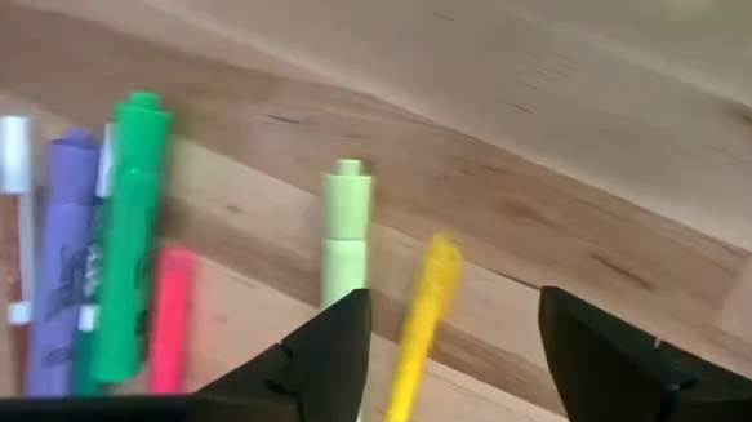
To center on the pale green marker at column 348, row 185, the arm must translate left.
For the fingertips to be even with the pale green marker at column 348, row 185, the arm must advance 5.2 cm.
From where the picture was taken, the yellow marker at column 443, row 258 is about 15.8 cm away.
